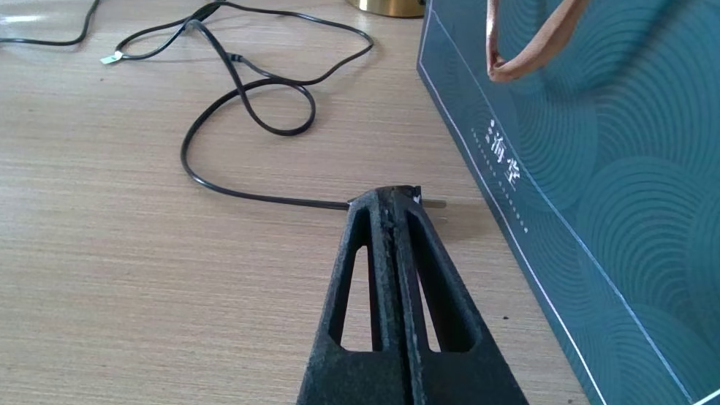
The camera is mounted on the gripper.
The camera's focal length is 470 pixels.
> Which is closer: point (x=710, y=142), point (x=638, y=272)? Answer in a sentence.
Of point (x=710, y=142) and point (x=638, y=272), the camera is closer to point (x=710, y=142).
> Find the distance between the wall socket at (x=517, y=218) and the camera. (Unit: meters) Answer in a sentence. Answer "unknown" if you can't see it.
unknown
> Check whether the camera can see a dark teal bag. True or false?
true
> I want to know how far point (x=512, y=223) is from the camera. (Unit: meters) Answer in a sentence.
The distance between the lens and point (x=512, y=223) is 0.272 m.
